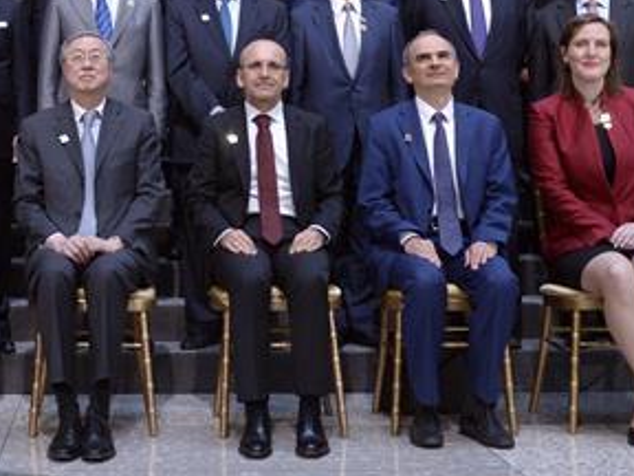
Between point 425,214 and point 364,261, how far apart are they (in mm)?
287

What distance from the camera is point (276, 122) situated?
3.91m

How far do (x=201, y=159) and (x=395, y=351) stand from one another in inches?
33.6

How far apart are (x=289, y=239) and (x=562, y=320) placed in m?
1.23

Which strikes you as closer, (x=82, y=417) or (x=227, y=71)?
(x=82, y=417)

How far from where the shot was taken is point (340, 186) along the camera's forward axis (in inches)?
157

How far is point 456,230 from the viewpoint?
3.92 metres

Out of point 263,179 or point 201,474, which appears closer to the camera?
point 201,474

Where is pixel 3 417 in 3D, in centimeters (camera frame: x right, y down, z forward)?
(-99, 57, 377)

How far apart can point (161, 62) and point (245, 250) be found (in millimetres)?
1009

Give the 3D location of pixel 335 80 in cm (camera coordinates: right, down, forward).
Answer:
(6, -57, 436)

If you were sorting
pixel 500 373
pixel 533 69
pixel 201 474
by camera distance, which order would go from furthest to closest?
pixel 533 69, pixel 500 373, pixel 201 474

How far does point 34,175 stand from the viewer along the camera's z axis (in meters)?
3.74

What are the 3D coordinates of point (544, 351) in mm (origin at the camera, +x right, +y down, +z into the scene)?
(703, 351, 4047)

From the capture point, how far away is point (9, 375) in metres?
4.06

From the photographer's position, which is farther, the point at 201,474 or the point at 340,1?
the point at 340,1

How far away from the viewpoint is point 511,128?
181 inches

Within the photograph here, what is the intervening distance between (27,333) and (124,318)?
107 centimetres

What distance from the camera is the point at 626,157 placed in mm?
4033

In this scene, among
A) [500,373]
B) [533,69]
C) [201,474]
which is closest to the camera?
[201,474]

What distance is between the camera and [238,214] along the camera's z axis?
3.85 meters

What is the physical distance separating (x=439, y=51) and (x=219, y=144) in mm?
766

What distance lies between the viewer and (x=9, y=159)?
437 centimetres
